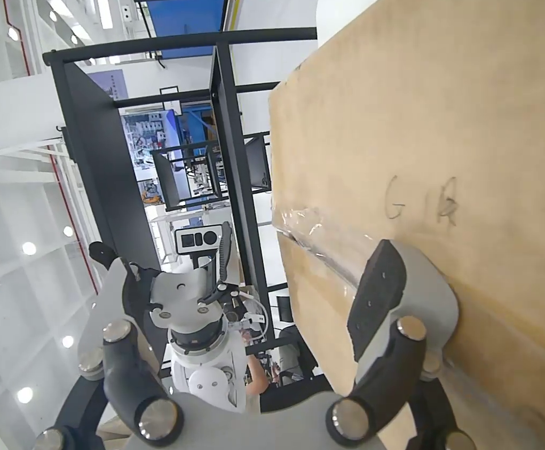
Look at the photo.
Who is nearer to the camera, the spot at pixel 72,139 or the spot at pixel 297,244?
spot at pixel 297,244

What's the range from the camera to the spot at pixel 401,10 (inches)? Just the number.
3.3

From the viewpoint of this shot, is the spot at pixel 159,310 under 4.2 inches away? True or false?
False

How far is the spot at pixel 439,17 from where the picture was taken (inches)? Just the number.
2.8

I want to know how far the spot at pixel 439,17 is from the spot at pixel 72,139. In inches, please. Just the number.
25.5

